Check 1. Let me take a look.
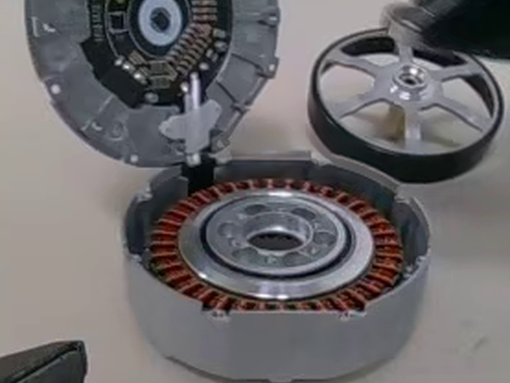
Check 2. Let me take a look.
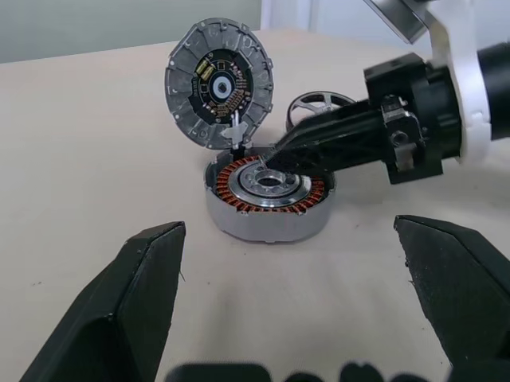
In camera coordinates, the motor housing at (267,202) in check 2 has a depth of 0.18 m.
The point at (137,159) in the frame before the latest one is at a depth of 0.20 m.
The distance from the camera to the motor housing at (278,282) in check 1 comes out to 0.17 m.
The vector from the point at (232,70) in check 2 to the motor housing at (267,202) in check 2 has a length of 0.09 m.
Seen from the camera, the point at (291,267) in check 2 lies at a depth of 0.18 m.
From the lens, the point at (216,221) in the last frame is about 0.19 m away.
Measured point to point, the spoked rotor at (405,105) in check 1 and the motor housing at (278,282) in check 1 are 0.12 m apart.
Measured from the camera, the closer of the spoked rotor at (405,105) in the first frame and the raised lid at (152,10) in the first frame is the raised lid.
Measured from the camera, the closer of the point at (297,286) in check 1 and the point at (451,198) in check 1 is the point at (297,286) in check 1.
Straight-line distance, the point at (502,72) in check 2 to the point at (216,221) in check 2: 0.16 m.
